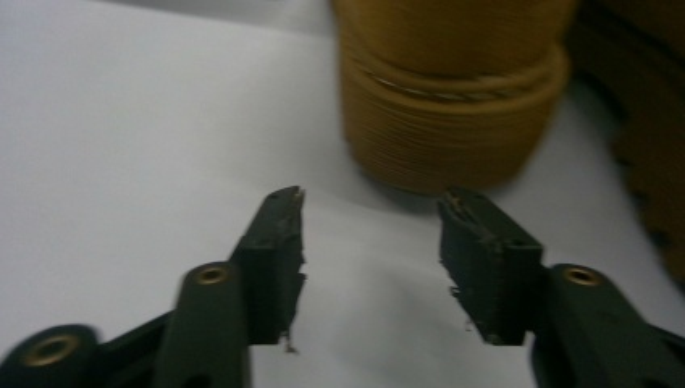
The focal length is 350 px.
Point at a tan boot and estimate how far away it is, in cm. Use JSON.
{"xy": [454, 63], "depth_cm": 10.7}
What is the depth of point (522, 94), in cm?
11.2
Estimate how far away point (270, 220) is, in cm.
7.9
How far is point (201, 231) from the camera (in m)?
0.144
